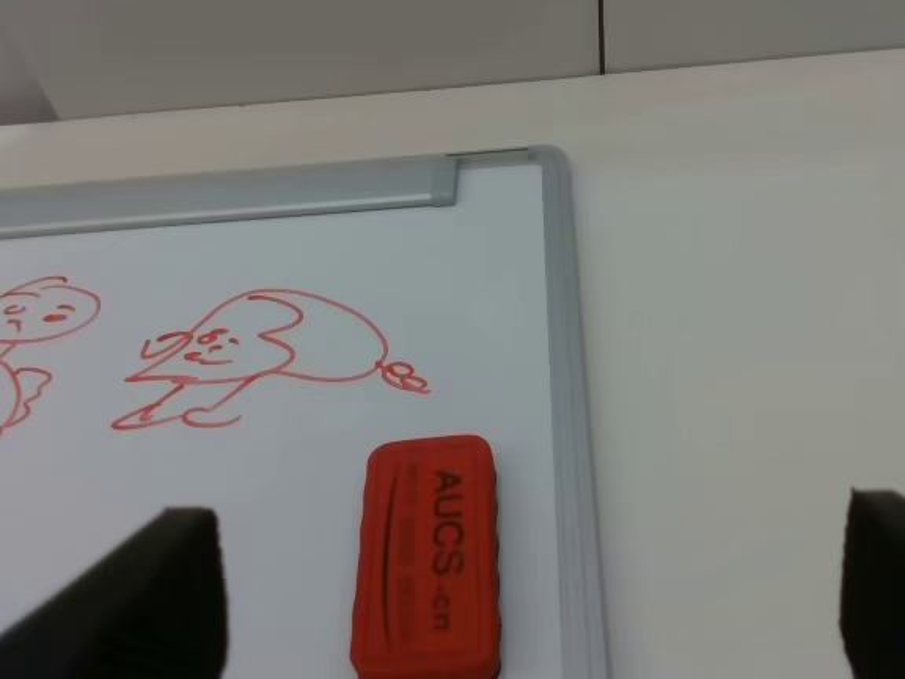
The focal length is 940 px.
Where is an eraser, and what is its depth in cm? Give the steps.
Pixel: (428, 576)
Opposite edges: (359, 557), (497, 557)
Size in pixels = 497 - 359 = 138 px
Real size: about 5.7 cm
Distance from the camera = focal length * real size / size in pixels = 940 * 5.7 / 138 = 38.8 cm
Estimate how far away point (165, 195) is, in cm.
61.1
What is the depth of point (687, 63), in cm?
66.4
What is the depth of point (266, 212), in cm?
58.7
